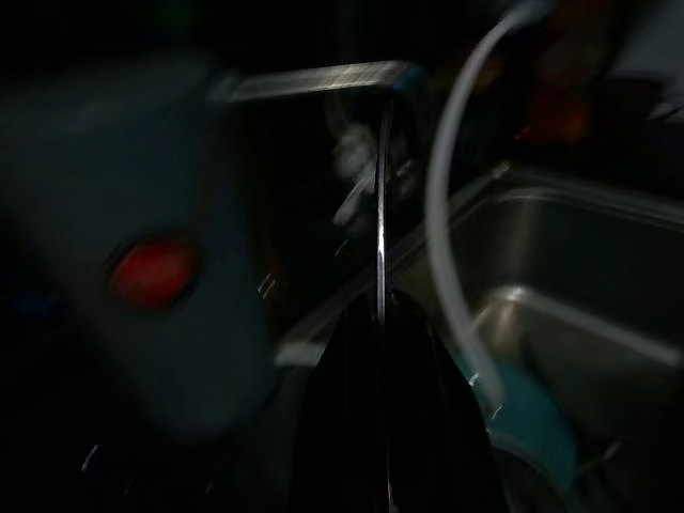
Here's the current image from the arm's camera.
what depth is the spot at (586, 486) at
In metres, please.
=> 0.493 m.
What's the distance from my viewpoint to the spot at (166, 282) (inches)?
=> 9.2 in.
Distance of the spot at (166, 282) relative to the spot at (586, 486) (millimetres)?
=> 516 mm.
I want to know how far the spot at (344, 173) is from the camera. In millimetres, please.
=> 482 mm.
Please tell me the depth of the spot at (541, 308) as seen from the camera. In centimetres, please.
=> 67.4 cm.
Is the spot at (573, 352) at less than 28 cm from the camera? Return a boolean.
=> False
